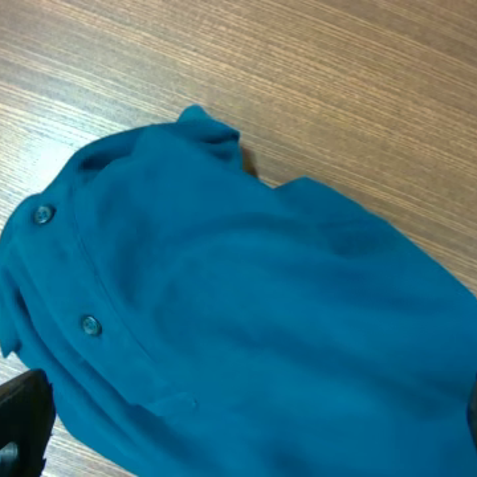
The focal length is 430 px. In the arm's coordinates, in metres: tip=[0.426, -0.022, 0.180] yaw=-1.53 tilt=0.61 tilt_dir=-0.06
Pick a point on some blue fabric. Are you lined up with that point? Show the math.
Blue fabric: pixel (294, 345)
Going straight down, the gripper lands at: (242, 334)
Gap right in the image: about 0.028 m
Gap up in the image: about -0.003 m
Image right, in the arm's axes = (cos(yaw), sin(yaw)) = (cos(-1.53), sin(-1.53)) = (0.041, -0.999)
Image up, in the arm's axes = (-sin(yaw), cos(yaw)) = (0.999, 0.041)
Move = gap right * image right + gap up * image up = 0.028 * (0.041, -0.999) + (-0.003) * (0.999, 0.041) = (-0.002, -0.028) m
Goal = tip + move = (0.426, -0.022) + (-0.002, -0.028) = (0.424, -0.050) m
Distance to move = sqrt((-0.002)^2 + (-0.028)^2) = 0.028 m
Lined up (within 0.02 m)? 0.028 >= 0.02, so no
